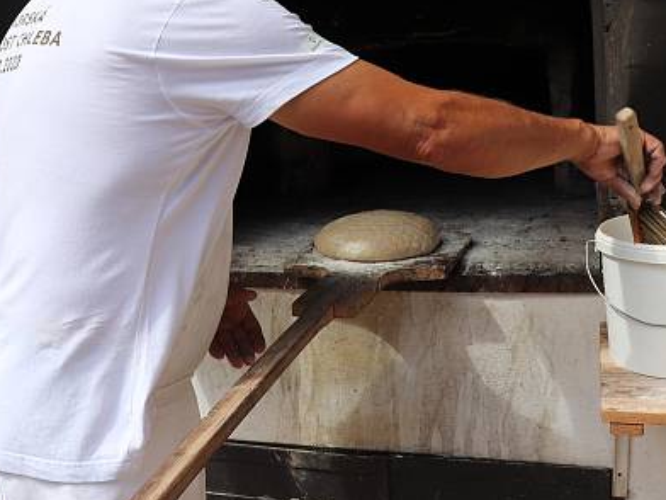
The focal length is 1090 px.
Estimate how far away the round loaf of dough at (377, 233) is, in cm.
231.6
